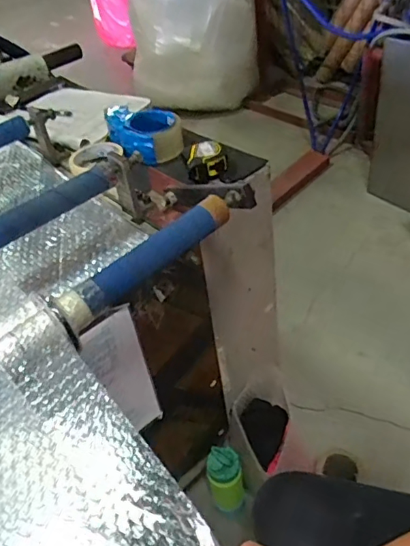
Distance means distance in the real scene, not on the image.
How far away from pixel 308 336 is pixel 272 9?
1.772 metres

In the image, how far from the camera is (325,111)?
93.76 inches

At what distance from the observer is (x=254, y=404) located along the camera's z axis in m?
1.089

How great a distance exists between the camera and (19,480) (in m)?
0.404

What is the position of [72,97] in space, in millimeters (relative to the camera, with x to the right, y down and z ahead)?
(-290, -384, 1085)

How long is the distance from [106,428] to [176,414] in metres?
0.506

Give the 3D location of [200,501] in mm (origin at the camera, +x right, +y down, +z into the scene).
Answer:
(-11, 512, 1121)

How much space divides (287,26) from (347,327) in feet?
5.619

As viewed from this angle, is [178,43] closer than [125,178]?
No

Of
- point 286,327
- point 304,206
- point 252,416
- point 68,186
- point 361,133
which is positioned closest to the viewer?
point 68,186

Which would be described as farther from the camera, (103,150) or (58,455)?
(103,150)

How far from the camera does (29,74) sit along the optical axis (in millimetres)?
1197

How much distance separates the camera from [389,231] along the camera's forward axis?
175.8 cm

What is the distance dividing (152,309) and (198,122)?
204.6 cm

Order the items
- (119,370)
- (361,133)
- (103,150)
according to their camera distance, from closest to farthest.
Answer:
(119,370) < (103,150) < (361,133)

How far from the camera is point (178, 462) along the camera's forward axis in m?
1.074

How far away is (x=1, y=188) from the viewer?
0.852 m

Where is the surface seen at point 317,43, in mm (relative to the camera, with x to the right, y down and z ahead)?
(580, -1185, 2627)

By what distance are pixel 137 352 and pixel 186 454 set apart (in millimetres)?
414

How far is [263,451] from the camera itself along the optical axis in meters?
1.061

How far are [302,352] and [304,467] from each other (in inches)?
13.41

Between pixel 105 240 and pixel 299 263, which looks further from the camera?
pixel 299 263

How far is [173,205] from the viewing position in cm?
72.4
